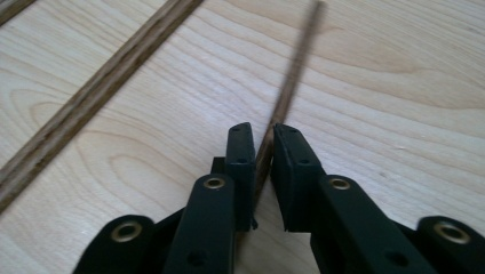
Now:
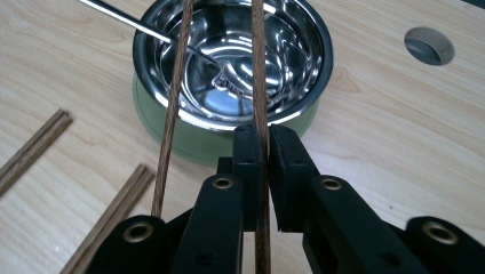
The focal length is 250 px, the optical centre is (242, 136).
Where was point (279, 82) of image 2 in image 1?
out of view
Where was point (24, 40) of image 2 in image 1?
out of view
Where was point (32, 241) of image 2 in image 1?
[94, 21]
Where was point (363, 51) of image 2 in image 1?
out of view
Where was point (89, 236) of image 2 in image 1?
[160, 13]
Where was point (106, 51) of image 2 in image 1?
out of view
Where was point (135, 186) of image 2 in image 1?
out of view
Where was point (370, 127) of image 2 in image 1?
out of view
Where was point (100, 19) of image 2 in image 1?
out of view
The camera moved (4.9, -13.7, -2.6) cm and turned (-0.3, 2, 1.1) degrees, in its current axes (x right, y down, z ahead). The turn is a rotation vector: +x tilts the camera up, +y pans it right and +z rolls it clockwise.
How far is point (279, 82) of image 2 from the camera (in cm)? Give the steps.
In image 1: out of view, so can't triangulate
Estimated depth ≈ 20.4 cm
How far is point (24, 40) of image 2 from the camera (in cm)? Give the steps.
In image 1: out of view, so can't triangulate
Estimated depth ≈ 22.8 cm
